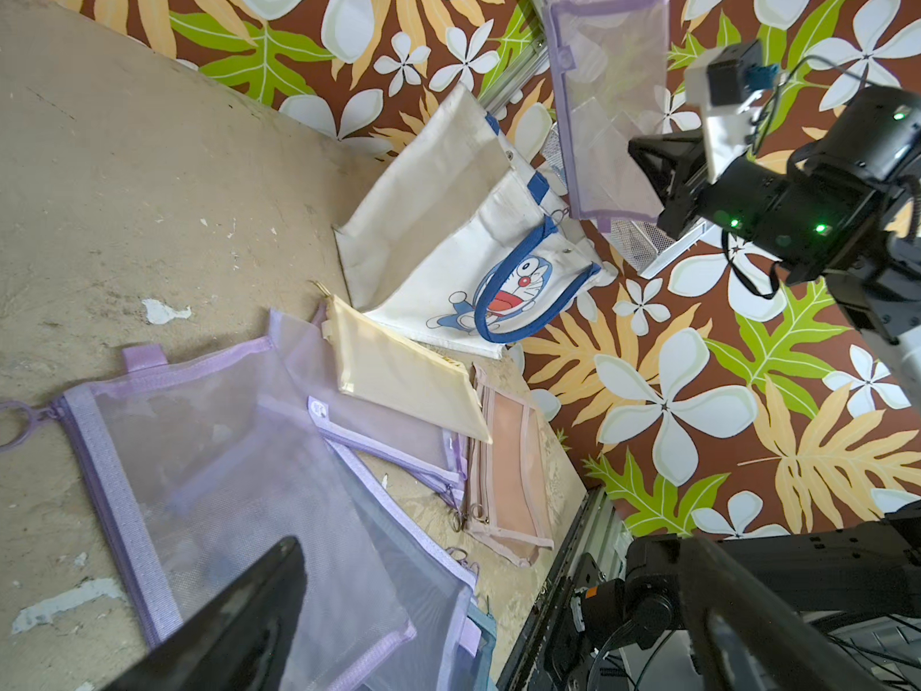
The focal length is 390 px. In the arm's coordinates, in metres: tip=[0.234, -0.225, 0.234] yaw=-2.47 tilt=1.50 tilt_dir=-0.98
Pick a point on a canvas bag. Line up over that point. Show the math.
Canvas bag: pixel (440, 240)
Spot straight below the gripper: below the picture
Offset right in the picture ~ -0.003 m
Offset up in the picture ~ 0.347 m
Picture right, in the arm's axes = (cos(yaw), sin(yaw)) = (cos(-2.47), sin(-2.47)) = (-0.783, -0.622)
Picture up, in the arm's axes = (-sin(yaw), cos(yaw)) = (0.622, -0.783)
Move = offset right * picture right + offset up * picture up = -0.003 * (-0.783, -0.622) + 0.347 * (0.622, -0.783) = (0.218, -0.270) m
Target = tip + move = (0.234, -0.225) + (0.218, -0.270) = (0.452, -0.495) m
Length of the move = sqrt(0.218**2 + (-0.270)**2) = 0.347 m
Lined up before the move (within 0.02 m)? 0.347 >= 0.02, so no
